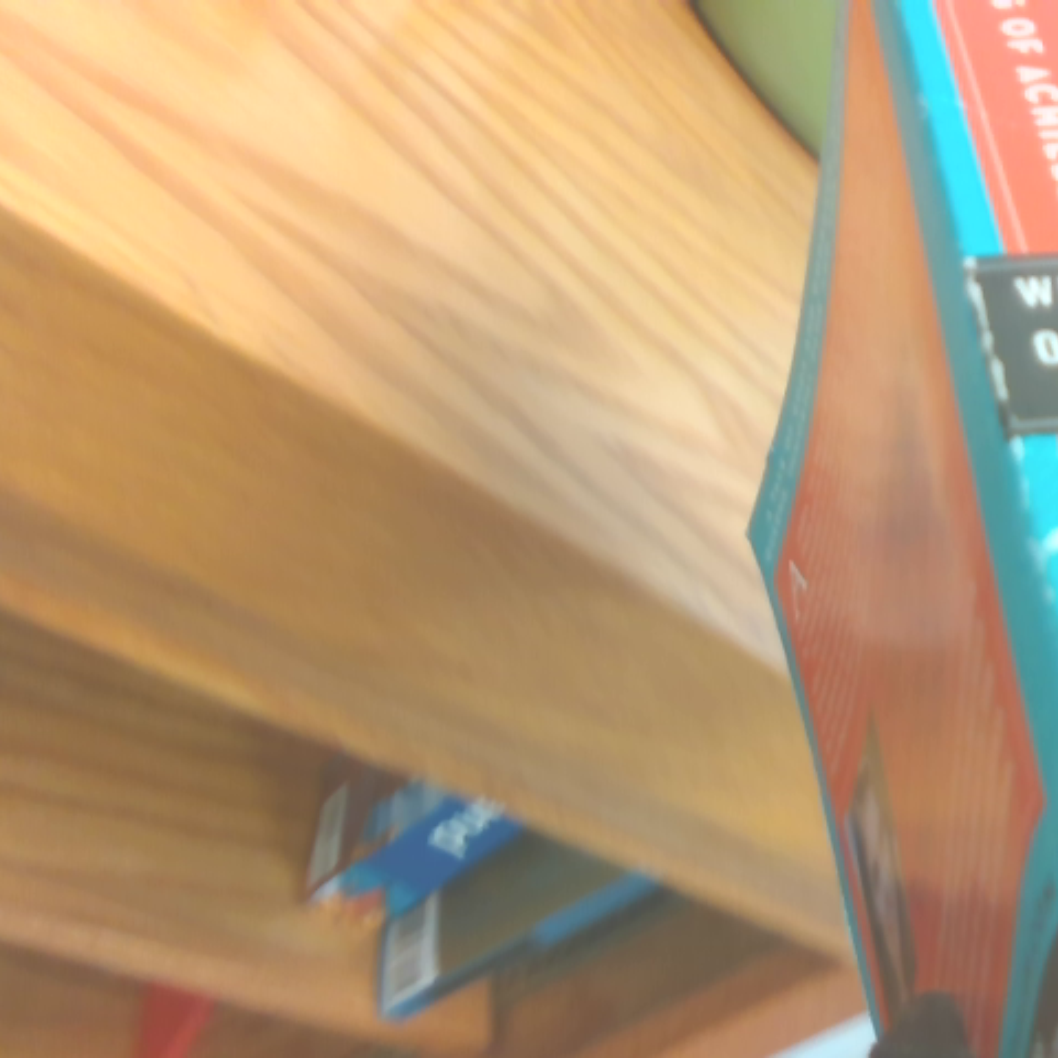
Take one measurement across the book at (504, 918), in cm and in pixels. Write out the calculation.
Actual size ~ 4.3 cm
Endpoints: (478, 866), (524, 959)
Size in the image = sqrt((524 - 478)**2 + (959 - 866)**2) = 104 px
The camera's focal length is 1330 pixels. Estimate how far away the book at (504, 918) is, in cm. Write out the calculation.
Depth = focal length * actual size / size in the image = 1330 * 4.3 / 104 = 55.0 cm
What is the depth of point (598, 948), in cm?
56.4
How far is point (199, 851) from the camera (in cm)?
54.3
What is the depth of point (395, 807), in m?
0.544
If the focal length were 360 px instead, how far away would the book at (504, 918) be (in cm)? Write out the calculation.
Depth = focal length * actual size / size in the image = 360 * 4.3 / 104 = 14.9 cm
